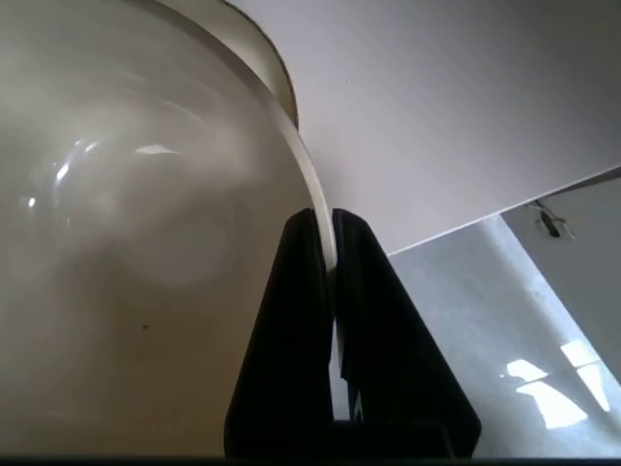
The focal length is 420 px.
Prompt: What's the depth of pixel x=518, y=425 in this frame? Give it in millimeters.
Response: 580 millimeters.

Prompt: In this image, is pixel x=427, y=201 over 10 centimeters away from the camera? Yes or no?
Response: Yes.

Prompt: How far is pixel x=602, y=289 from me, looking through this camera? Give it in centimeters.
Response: 36.7 centimeters.

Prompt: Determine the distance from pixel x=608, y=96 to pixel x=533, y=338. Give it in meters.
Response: 0.466 meters.

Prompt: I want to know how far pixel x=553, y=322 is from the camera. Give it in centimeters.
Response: 57.7 centimeters.

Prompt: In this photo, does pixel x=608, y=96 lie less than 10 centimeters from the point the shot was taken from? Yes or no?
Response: No.

